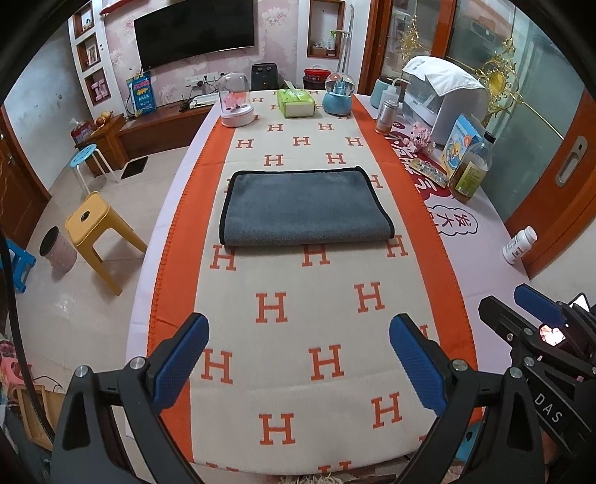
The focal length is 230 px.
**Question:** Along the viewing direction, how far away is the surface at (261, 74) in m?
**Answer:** 1.46

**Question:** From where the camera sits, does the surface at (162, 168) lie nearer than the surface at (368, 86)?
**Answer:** No.

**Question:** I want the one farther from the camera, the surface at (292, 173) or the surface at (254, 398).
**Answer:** surface at (292, 173)

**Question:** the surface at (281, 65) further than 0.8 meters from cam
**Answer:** Yes.

